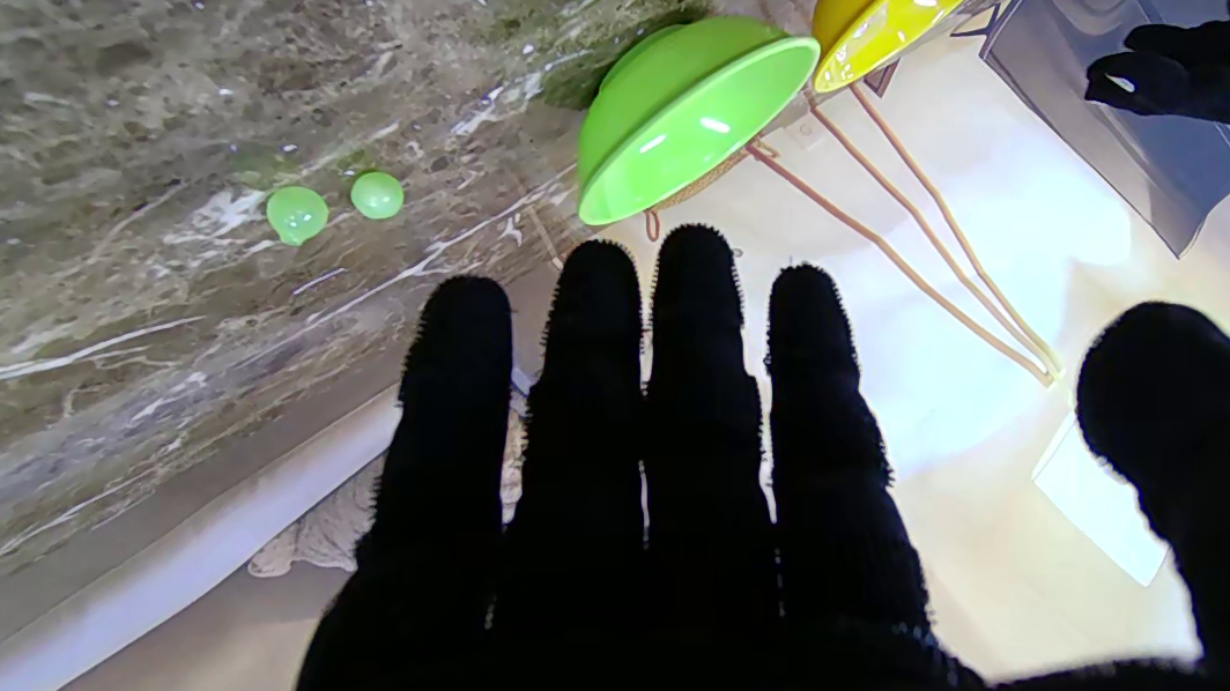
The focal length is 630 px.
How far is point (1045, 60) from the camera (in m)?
1.00
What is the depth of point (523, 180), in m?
0.38
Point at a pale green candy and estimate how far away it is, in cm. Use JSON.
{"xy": [294, 205], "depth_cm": 23.1}
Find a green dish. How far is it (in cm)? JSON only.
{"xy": [701, 86], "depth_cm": 26.4}
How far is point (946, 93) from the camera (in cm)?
90.9
